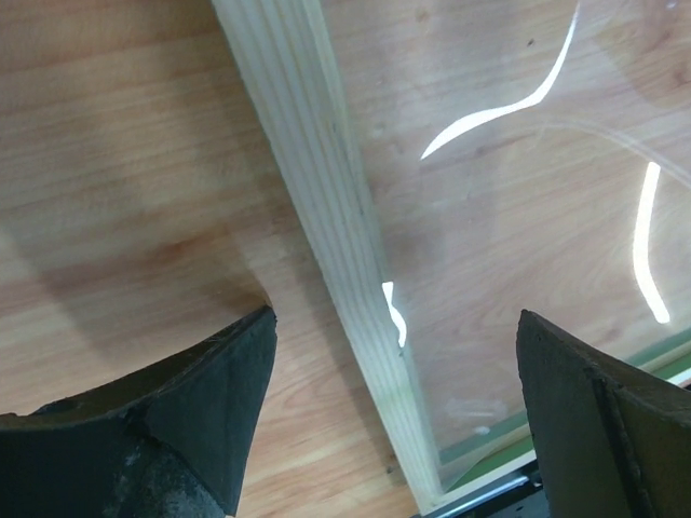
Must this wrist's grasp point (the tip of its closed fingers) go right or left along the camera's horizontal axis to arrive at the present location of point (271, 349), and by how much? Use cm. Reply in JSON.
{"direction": "left", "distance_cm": 3.8}

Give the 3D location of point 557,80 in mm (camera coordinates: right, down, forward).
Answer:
(63, -53, 132)

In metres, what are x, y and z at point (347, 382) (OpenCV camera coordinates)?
(0.001, 0.050, 0.189)

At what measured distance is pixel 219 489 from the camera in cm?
10.6

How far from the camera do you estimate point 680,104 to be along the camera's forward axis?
0.15 meters

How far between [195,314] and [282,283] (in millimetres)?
27

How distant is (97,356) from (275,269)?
0.189 ft

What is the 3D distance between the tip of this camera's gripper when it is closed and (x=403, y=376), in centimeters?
5.6

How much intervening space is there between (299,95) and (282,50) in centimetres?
1.1

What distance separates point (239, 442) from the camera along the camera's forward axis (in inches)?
4.68

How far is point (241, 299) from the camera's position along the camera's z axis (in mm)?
148

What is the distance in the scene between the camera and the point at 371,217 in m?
0.14

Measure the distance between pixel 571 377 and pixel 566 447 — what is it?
0.056ft

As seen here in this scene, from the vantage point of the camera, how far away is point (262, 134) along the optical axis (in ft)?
0.39

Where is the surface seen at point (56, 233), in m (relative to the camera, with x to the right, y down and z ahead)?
(-0.068, -0.006, 0.119)

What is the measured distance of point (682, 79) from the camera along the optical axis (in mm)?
146

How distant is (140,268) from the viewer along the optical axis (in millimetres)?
131

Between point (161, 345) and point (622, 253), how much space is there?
0.19 meters

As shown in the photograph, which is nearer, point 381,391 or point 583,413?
point 583,413

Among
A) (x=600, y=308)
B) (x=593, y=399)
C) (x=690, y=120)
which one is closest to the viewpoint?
(x=593, y=399)

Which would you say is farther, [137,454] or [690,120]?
[690,120]

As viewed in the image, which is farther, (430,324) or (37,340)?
(430,324)

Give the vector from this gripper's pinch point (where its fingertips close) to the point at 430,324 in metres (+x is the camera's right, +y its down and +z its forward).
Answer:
(0.018, 0.007, 0.035)

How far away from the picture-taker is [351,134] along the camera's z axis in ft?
0.41

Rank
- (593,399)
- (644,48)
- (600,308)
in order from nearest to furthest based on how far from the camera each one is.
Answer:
(593,399) < (644,48) < (600,308)

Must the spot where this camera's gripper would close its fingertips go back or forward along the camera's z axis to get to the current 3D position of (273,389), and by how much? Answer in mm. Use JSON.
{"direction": "forward", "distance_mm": 29}

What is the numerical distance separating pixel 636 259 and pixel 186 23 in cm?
20.1
